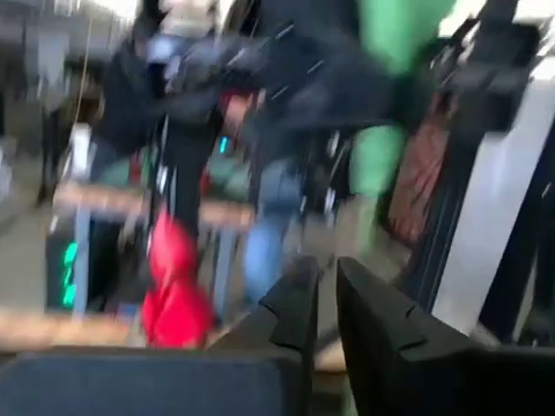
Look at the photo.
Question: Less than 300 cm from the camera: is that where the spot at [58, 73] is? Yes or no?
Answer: no

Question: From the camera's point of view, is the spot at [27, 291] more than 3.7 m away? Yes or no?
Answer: no

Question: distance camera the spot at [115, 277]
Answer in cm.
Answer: approx. 207.4 cm

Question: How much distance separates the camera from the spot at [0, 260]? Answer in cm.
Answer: approx. 269.5 cm

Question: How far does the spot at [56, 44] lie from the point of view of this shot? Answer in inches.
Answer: approx. 193.5 in

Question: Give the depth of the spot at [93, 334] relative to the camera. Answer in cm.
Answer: approx. 65.9 cm

